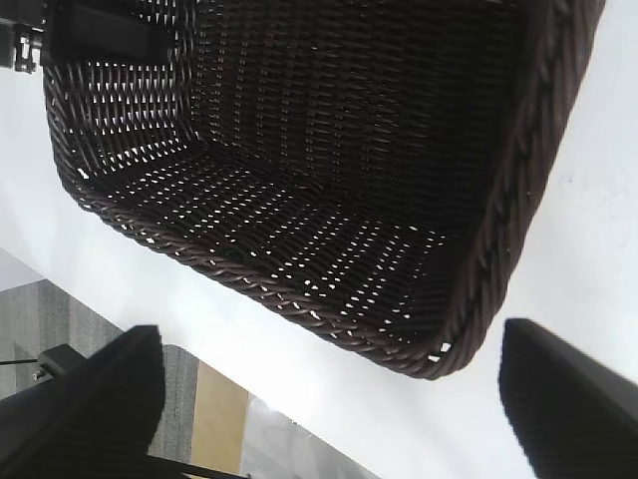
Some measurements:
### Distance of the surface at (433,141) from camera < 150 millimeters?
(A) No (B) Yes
A

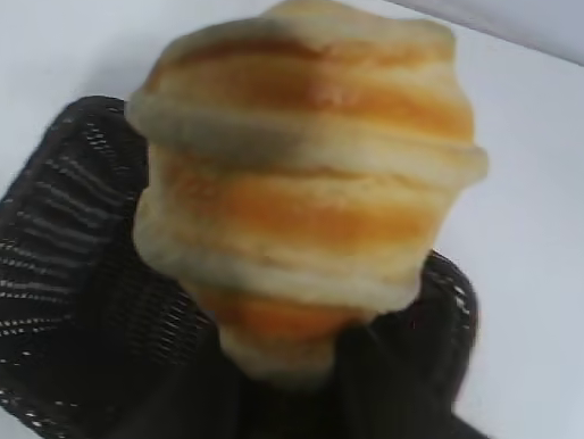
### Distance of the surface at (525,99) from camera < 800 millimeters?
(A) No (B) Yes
B

